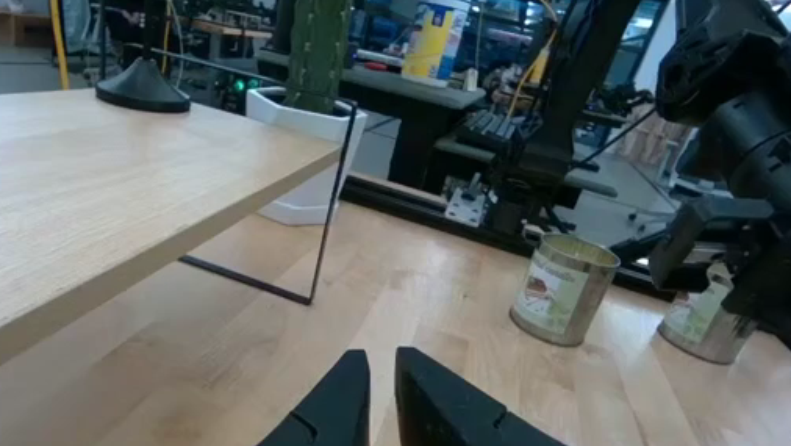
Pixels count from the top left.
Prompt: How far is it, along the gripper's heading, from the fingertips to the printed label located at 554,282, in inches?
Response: 13.7 in

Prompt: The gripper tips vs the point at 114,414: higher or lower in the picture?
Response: Higher

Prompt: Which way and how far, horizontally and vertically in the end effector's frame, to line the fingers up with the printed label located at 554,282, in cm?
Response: Right: 19.9 cm; down: 11.0 cm

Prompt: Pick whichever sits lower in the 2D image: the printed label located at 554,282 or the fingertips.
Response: The fingertips

